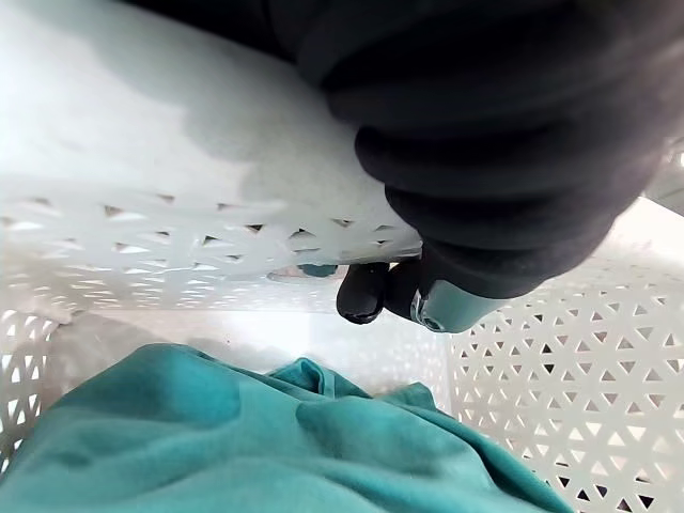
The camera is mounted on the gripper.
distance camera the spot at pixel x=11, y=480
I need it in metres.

0.086m

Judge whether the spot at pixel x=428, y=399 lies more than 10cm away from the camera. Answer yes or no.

Yes

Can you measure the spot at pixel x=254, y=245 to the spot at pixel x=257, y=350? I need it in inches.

5.9in

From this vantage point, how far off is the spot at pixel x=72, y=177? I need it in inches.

2.6in

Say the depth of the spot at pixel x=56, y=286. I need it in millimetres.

142mm

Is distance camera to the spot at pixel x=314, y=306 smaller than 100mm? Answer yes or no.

No

